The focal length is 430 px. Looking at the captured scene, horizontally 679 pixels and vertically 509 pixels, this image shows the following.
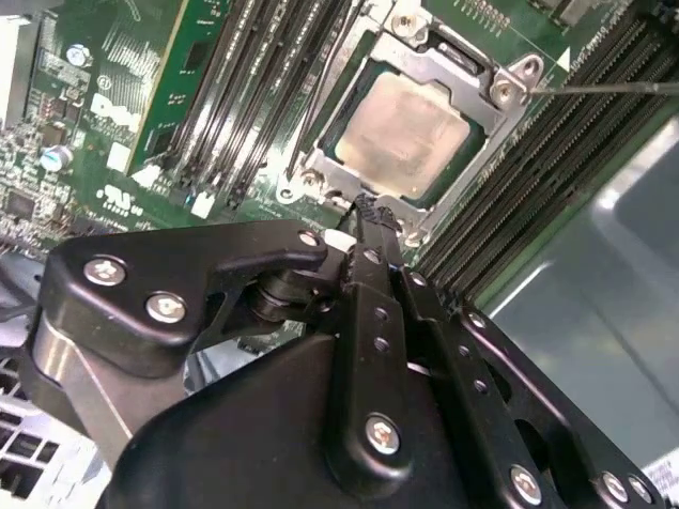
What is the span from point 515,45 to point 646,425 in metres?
0.136

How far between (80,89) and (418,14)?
0.430 feet

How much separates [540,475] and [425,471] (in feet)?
0.064

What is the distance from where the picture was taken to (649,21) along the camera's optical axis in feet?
0.488

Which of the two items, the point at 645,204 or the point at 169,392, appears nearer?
the point at 169,392

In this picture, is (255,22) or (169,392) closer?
(169,392)

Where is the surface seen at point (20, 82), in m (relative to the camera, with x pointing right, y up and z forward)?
(-0.120, 0.065, 0.157)

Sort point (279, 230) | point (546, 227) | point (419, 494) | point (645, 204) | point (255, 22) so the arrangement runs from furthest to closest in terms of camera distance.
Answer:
point (546, 227), point (645, 204), point (255, 22), point (279, 230), point (419, 494)

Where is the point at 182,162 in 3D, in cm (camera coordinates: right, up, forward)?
(-6.5, 3.8, 17.4)

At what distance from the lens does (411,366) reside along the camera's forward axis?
94 millimetres

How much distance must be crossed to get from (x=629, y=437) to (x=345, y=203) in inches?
5.14

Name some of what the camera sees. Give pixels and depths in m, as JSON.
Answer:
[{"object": "thin metal lever rod", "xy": [607, 88], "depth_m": 0.127}, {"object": "cpu cover", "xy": [484, 73], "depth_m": 0.159}]

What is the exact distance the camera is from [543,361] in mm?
178

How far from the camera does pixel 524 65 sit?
0.521 feet

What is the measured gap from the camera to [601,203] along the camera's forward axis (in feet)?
0.611

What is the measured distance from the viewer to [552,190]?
0.187m

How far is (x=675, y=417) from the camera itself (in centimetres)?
12.7

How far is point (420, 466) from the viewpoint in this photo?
68 millimetres
